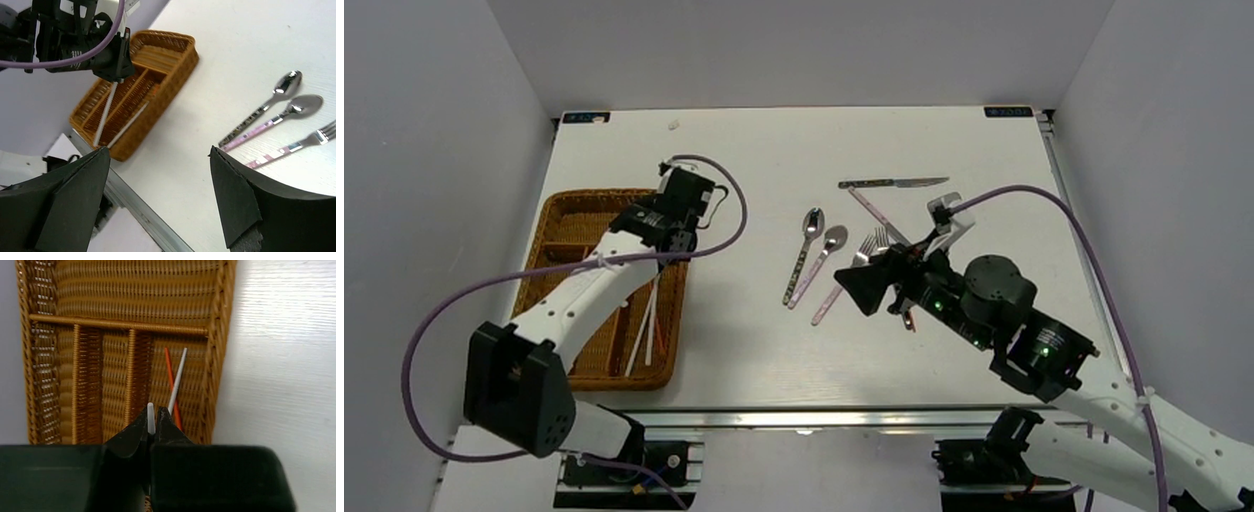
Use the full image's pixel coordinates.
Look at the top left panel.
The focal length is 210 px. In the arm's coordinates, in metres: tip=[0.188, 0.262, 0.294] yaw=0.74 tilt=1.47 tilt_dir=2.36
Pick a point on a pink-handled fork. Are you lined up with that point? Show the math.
Pink-handled fork: pixel (302, 143)
Going straight down, the gripper lands at: (242, 215)
Gap right in the picture ≈ 0.123 m
Gap up in the picture ≈ 0.107 m
Picture right, in the arm's axes = (cos(yaw), sin(yaw)) = (cos(0.74), sin(0.74)) = (0.738, 0.674)
Picture up, in the arm's axes = (-sin(yaw), cos(yaw)) = (-0.674, 0.738)
Move = gap right × picture right + gap up × picture up = 0.123 × (0.738, 0.674) + 0.107 × (-0.674, 0.738) = (0.019, 0.162) m
Target = tip + move = (0.188, 0.262) + (0.019, 0.162) = (0.207, 0.424) m
Length of the move = √(0.019² + 0.162²) = 0.163 m
Lined up (within 0.02 m)? 0.163 ≥ 0.02, so no
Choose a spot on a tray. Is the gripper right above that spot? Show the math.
Tray: pixel (181, 63)
Going straight down, the gripper lands at: (242, 215)
Gap right in the picture ≈ -0.071 m
Gap up in the picture ≈ 0.356 m
Picture right, in the arm's axes = (cos(yaw), sin(yaw)) = (cos(0.74), sin(0.74)) = (0.738, 0.674)
Picture up, in the arm's axes = (-sin(yaw), cos(yaw)) = (-0.674, 0.738)
Move = gap right × picture right + gap up × picture up = -0.071 × (0.738, 0.674) + 0.356 × (-0.674, 0.738) = (-0.292, 0.215) m
Target = tip + move = (0.188, 0.262) + (-0.292, 0.215) = (-0.104, 0.477) m
Length of the move = √((-0.292)² + 0.215²) = 0.363 m
Lined up (within 0.02 m)? 0.363 ≥ 0.02, so no
